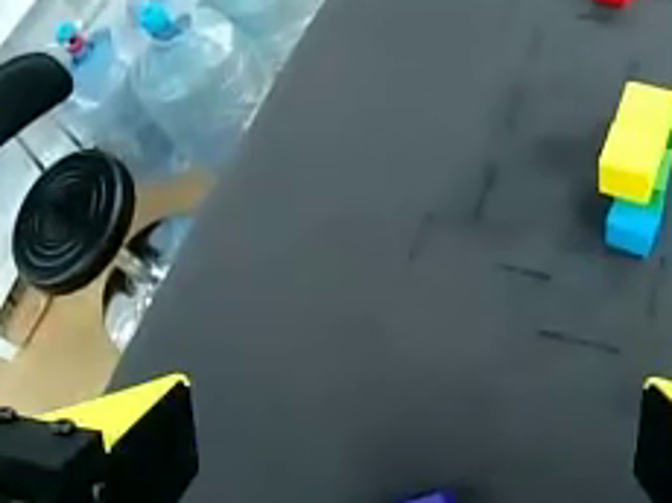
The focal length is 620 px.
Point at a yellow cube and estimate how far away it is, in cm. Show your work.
Position in the image: (635, 150)
Edge pixels: (619, 196), (643, 124)
Apparent span = √((643 − 619)² + (196 − 124)²) = 76 px
Actual span ≈ 4.2 cm
Distance from the camera = focal length × actual span ÷ apparent span = 620 × 4.2 ÷ 76 = 34.3 cm
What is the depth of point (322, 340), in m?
0.397
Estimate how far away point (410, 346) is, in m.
0.381
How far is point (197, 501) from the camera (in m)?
0.350
